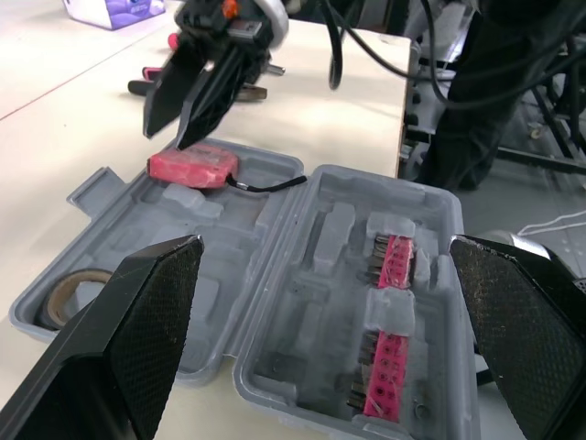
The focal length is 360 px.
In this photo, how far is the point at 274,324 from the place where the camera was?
0.210 m

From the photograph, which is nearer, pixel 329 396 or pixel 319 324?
pixel 329 396

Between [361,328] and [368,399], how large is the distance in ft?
0.147

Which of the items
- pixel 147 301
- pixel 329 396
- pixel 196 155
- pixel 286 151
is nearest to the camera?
pixel 147 301

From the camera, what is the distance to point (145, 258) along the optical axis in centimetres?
7.5

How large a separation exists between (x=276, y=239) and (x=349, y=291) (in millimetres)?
61

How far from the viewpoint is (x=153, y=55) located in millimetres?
491

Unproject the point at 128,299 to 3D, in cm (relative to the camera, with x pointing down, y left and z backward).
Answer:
(1.4, 2.9, -6.3)

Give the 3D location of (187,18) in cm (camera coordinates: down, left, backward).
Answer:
(-12.5, 6.7, -22.5)

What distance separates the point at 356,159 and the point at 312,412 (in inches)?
9.54

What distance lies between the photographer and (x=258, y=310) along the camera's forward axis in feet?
0.681

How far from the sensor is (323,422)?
16.4cm

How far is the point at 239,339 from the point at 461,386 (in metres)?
0.120

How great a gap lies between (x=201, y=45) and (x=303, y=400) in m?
0.228

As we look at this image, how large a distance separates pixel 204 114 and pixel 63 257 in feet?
0.411

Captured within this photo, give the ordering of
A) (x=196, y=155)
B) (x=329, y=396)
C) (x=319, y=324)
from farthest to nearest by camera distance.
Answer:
(x=196, y=155), (x=319, y=324), (x=329, y=396)

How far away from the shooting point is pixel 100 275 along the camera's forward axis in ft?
0.725

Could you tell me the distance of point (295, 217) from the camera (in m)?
0.264

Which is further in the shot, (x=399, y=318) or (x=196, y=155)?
(x=196, y=155)

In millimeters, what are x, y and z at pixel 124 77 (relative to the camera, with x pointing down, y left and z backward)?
(-171, 209, -440)

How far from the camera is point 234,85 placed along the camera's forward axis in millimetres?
234

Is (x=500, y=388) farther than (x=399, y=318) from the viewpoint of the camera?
No

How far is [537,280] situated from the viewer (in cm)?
6.9
